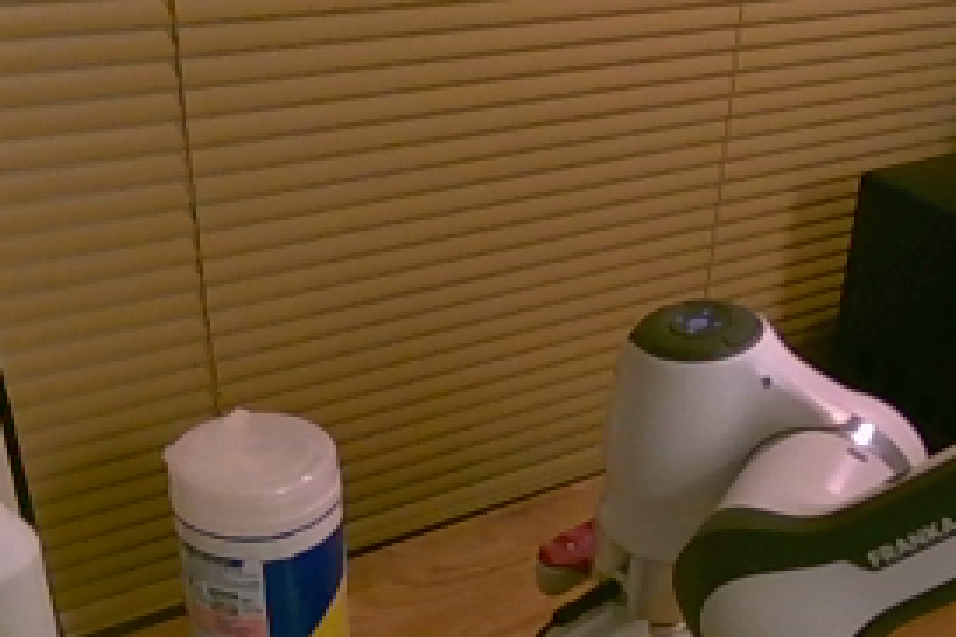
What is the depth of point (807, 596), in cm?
64.7
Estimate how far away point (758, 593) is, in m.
0.65
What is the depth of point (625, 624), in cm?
80.9
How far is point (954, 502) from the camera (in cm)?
60.5
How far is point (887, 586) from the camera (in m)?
0.64
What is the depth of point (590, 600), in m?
0.80
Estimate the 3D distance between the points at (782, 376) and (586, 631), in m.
0.19
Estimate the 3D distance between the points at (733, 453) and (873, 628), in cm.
13.6
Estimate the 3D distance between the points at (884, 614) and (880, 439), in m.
0.12
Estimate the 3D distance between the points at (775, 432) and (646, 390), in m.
0.07
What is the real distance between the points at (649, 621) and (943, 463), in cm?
26.1
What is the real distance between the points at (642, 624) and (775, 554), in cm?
18.8
